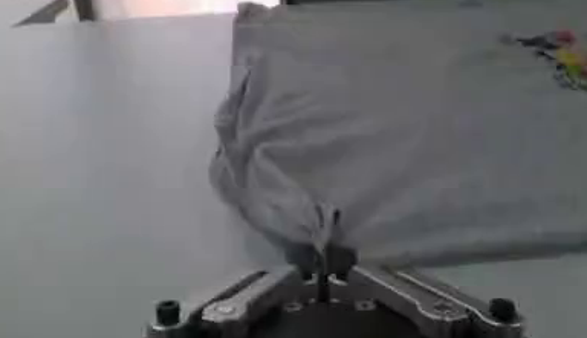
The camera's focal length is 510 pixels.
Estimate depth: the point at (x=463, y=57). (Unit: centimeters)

about 43.5cm

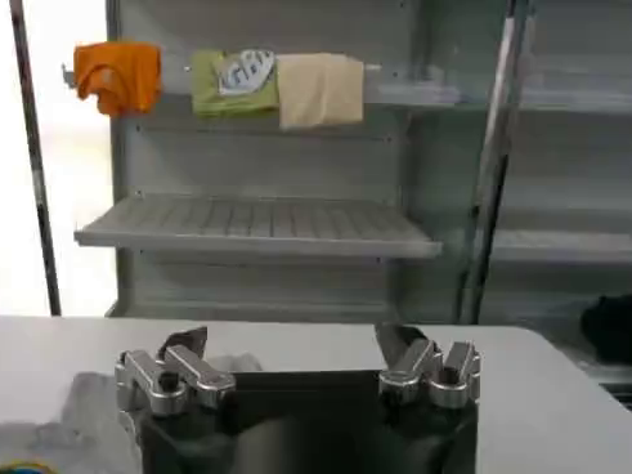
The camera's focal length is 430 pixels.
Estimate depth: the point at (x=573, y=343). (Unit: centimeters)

about 141.0cm

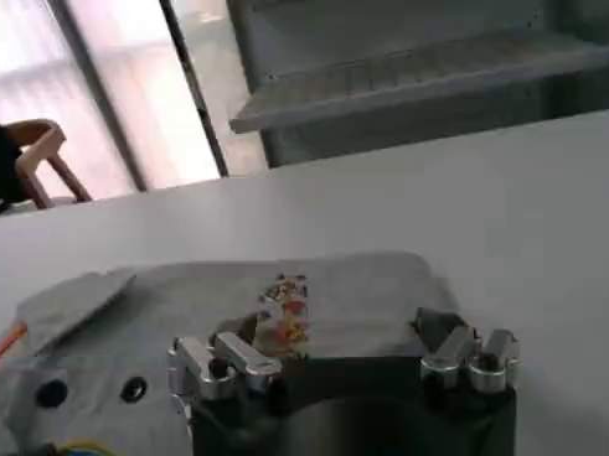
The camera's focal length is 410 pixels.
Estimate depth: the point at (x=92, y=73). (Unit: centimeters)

about 166.3cm

